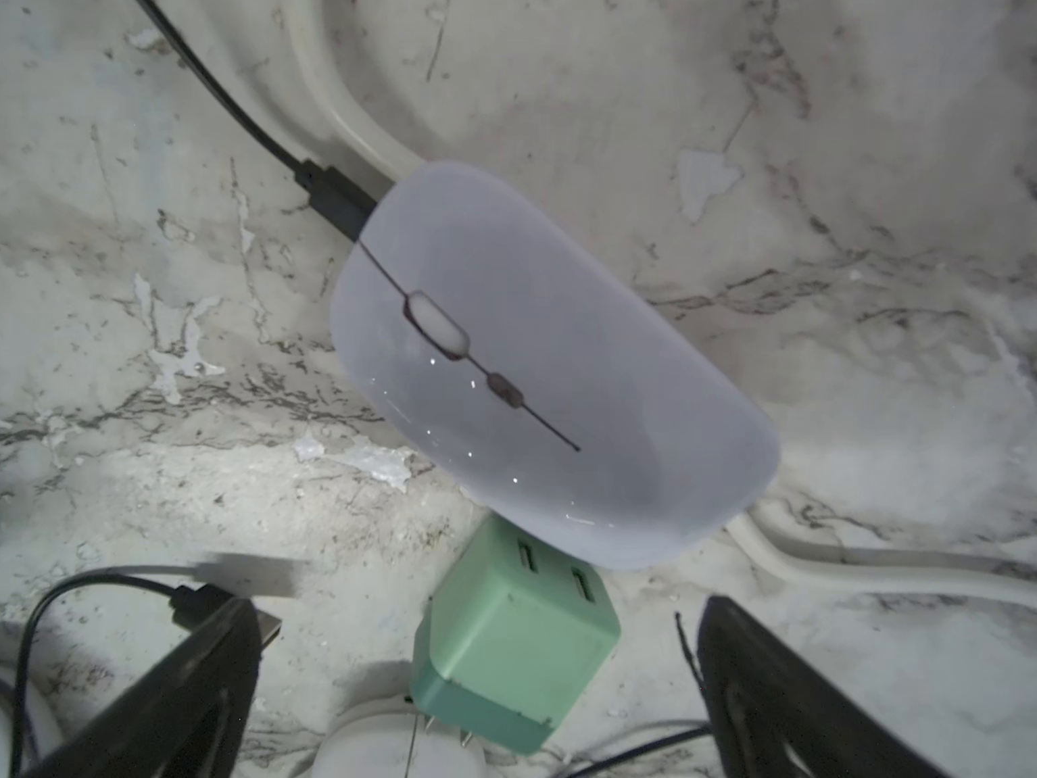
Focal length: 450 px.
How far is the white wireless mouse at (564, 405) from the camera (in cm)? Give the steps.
Physical size ≈ 9.6 cm
Edges: (364, 226), (709, 534)
Size in the image = sqrt((709 - 364)^2 + (534 - 226)^2) = 462 px
Depth = focal length * physical size / size in the image = 450 * 9.6 / 462 = 9.4 cm
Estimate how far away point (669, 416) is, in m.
0.093
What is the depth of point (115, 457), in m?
0.124
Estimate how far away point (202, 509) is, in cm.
12.9
